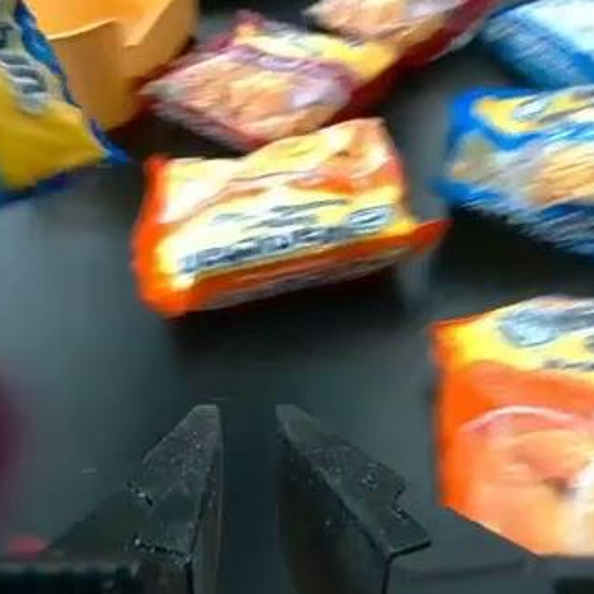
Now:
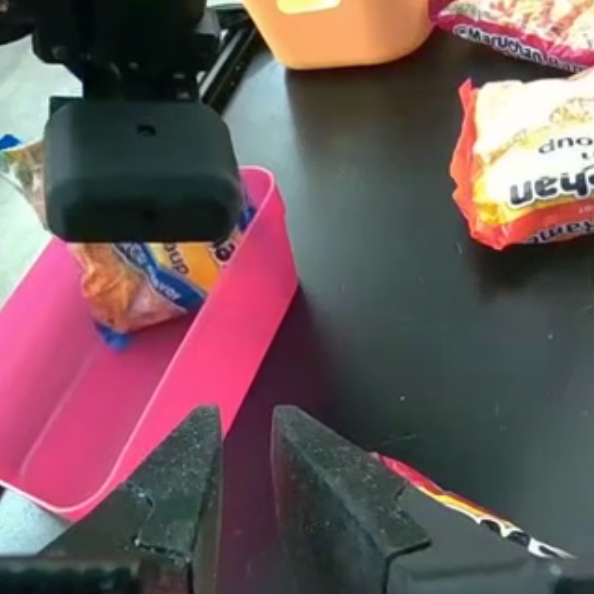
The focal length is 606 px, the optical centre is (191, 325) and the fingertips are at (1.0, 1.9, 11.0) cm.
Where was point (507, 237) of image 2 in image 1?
[183, 304]
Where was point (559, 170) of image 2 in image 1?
[222, 242]
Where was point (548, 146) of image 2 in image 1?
[215, 220]
